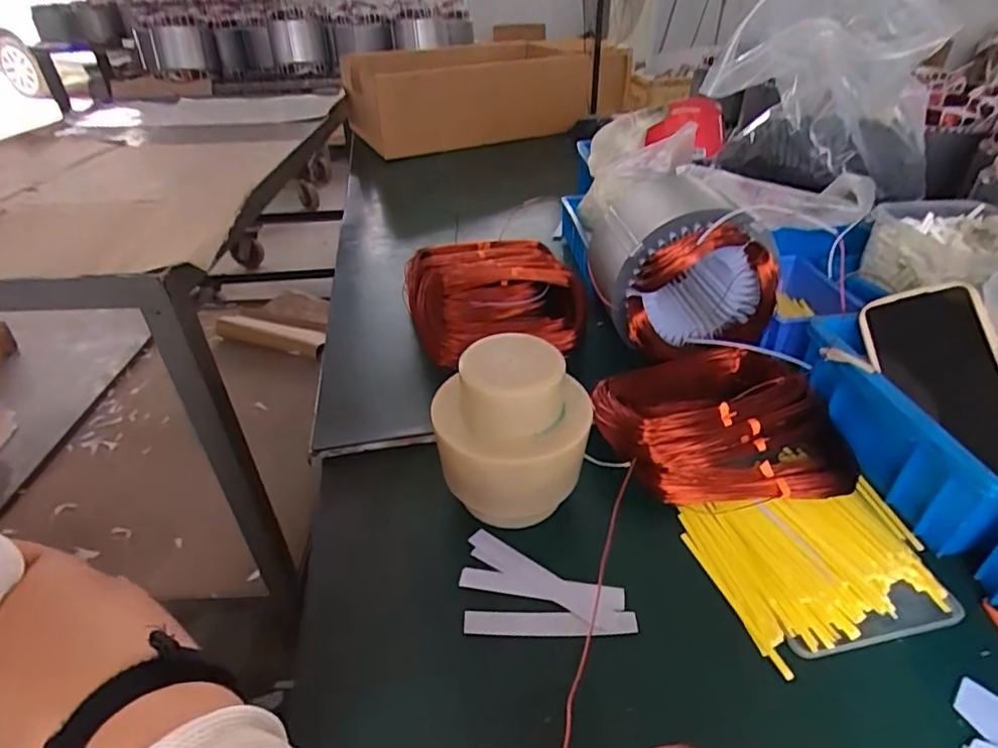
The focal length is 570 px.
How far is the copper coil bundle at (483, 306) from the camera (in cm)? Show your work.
Edge pixels: (406, 304), (584, 304)
Actual size ≈ 19.7 cm
Size in pixels = 584 - 406 = 178 px
Depth = focal length * actual size / size in pixels = 570 * 19.7 / 178 = 63.1 cm
